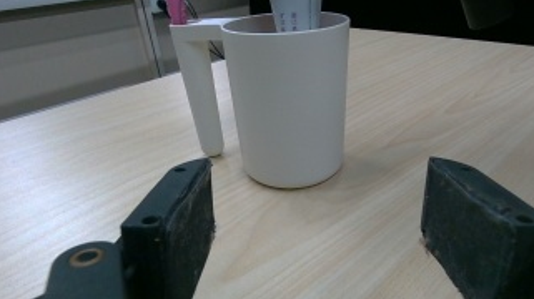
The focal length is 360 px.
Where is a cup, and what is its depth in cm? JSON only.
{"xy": [288, 65], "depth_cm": 18.7}
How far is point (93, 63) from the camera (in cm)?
154.2
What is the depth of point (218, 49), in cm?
185.6
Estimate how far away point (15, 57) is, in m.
1.366
